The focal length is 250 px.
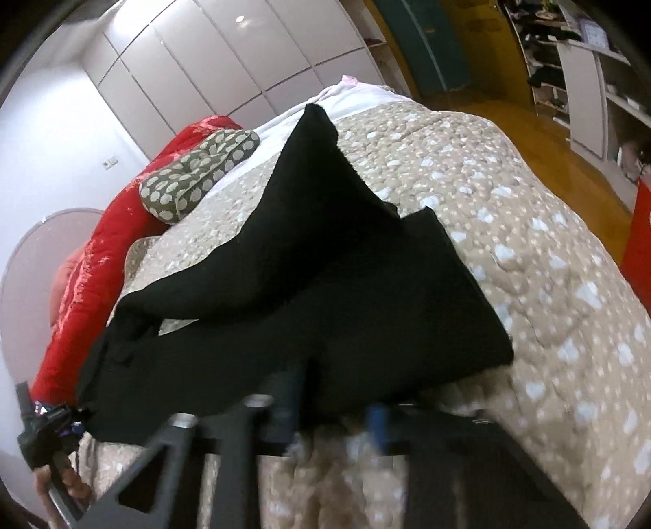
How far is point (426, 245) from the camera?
0.12 m

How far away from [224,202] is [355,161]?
26.9cm

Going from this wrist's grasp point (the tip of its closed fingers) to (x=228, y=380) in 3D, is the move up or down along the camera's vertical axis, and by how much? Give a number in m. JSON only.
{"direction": "down", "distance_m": 0.022}

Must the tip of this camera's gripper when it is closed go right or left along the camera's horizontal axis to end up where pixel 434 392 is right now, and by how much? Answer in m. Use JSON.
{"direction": "right", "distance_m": 0.046}

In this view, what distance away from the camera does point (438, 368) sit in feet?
0.29

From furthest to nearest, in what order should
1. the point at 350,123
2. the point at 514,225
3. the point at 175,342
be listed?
1. the point at 350,123
2. the point at 175,342
3. the point at 514,225

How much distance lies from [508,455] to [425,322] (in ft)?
0.21

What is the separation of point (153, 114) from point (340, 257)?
2.58 m

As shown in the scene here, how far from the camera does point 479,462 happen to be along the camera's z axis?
0.158 ft

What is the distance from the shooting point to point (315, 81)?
1441 mm

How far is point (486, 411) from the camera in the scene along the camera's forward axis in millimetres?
79

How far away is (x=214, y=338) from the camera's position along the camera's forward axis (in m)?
0.18

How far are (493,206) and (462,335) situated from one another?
4.18 inches

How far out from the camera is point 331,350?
0.383ft

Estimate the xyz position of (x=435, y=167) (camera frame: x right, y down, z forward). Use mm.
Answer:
(97, -107, 190)

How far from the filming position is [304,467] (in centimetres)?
9.7

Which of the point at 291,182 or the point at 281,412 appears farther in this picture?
the point at 291,182

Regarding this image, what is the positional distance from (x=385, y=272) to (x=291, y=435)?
8.9 centimetres

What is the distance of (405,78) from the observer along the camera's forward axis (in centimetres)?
179.6

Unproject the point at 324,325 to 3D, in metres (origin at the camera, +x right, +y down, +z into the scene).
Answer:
(-0.001, 0.019, 0.129)

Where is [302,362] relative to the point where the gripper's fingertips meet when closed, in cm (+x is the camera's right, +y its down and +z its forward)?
(-1.3, 0.0, -1.0)

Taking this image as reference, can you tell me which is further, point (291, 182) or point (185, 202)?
point (185, 202)

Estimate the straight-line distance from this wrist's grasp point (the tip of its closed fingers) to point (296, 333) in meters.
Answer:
0.02

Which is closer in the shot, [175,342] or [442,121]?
[175,342]

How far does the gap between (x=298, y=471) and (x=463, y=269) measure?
123 mm

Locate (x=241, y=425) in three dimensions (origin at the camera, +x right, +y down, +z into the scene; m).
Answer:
(-0.026, 0.042, 0.065)

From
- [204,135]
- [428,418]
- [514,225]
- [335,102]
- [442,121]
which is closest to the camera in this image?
[428,418]
